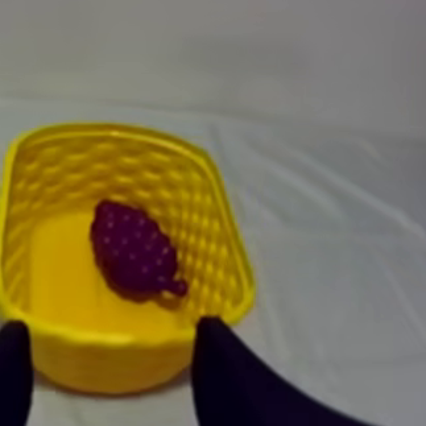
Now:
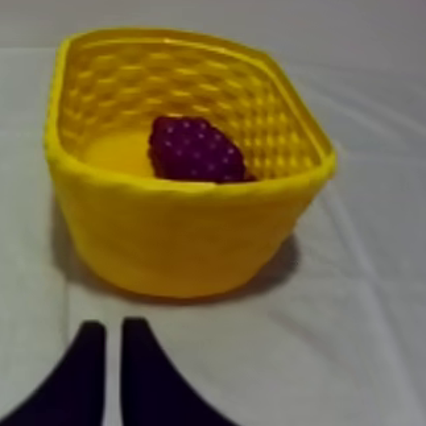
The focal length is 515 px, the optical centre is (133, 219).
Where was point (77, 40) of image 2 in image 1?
[26, 138]
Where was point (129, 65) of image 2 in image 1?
[75, 154]
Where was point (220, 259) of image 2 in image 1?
[144, 373]
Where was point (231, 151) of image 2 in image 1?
[165, 250]
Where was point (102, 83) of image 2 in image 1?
[48, 172]
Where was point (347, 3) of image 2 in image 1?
[303, 60]
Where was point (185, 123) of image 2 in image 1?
[125, 215]
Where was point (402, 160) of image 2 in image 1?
[337, 233]
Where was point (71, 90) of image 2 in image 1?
[19, 183]
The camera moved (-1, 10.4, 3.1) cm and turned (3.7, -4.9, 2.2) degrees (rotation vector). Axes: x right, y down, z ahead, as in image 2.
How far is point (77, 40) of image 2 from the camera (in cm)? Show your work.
Same point in image 1: (26, 138)
Lens distortion: too large to triangulate
Depth by eye ≈ 38.5 cm
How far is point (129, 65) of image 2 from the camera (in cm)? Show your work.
Same point in image 1: (75, 154)
Lens distortion: too large to triangulate
Depth by eye ≈ 42.1 cm
